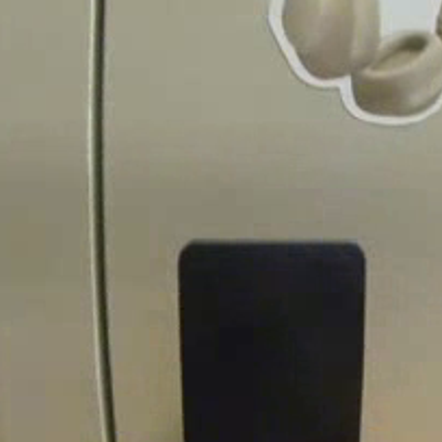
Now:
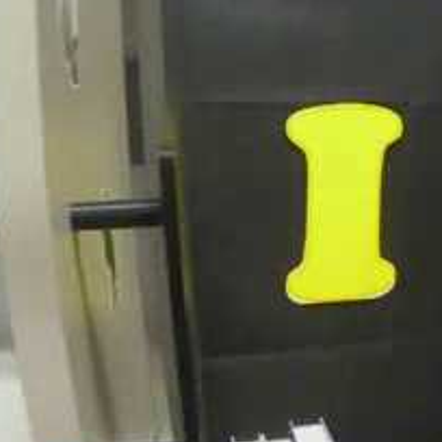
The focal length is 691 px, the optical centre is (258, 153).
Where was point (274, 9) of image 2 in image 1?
out of view
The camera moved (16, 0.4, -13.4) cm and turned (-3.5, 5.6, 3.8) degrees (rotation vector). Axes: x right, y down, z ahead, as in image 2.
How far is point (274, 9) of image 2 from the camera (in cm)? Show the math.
In image 1: out of view, so can't triangulate
Estimated depth ≈ 83.8 cm
